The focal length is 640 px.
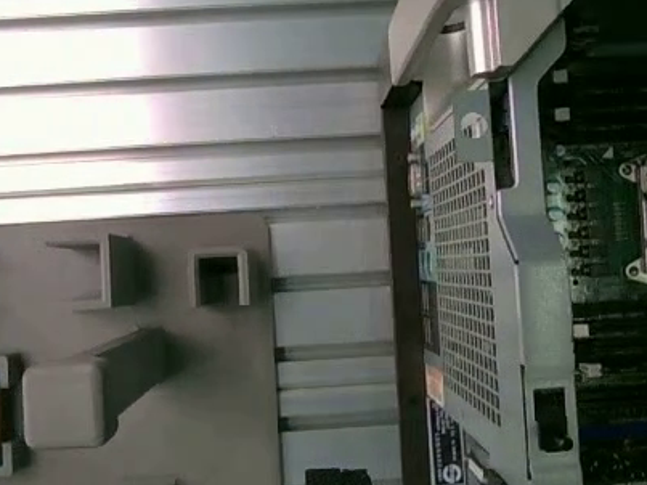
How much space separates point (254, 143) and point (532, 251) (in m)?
0.20

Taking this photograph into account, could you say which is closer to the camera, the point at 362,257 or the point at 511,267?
the point at 511,267

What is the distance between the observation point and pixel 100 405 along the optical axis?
0.710 ft

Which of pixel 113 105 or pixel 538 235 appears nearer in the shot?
pixel 538 235

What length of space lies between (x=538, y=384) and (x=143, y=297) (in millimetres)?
231

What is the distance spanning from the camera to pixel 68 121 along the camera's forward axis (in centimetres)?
36.2

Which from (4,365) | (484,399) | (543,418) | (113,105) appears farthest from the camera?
(113,105)

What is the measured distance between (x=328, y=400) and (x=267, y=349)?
1.81 inches

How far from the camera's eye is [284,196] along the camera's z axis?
36.7 centimetres

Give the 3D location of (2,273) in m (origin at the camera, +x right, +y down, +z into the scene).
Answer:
(-0.181, 0.018, 0.352)

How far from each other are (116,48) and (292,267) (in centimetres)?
16.3

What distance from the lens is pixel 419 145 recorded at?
1.096 feet

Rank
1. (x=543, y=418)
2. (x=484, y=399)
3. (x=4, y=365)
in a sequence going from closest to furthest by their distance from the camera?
(x=543, y=418)
(x=484, y=399)
(x=4, y=365)

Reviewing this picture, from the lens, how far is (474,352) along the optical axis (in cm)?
25.4

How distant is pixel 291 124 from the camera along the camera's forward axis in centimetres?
36.9

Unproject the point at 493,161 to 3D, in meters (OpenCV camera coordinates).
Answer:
(0.057, -0.027, 0.217)

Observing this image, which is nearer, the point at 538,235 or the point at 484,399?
the point at 538,235

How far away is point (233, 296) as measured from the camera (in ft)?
1.15

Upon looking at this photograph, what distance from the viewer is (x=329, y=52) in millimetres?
371

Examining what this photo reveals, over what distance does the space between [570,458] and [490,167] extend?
97mm

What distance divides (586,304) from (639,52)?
141 mm

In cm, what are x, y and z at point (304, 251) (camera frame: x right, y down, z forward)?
(-1.1, 0.5, 36.7)

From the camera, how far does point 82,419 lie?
0.21m
